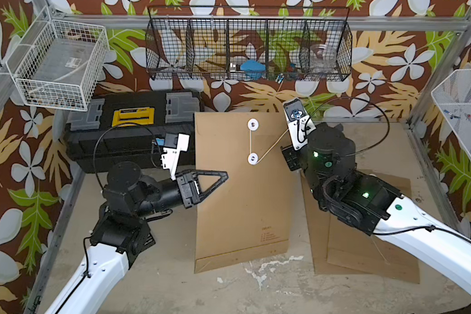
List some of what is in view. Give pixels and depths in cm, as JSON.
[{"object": "blue object in basket", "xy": [254, 69], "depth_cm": 96.1}, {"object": "black wire basket", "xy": [229, 44], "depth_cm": 99.1}, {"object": "white wire basket", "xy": [57, 64], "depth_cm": 86.3}]
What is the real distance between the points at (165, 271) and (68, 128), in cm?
49.4
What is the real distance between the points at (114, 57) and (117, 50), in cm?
3.6
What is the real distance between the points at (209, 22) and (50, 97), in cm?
45.5
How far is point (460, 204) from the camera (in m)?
1.009
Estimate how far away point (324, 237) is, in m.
0.936
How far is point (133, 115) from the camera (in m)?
1.010
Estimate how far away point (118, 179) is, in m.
0.549
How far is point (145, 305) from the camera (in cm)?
83.2
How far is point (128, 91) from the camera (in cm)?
117.5
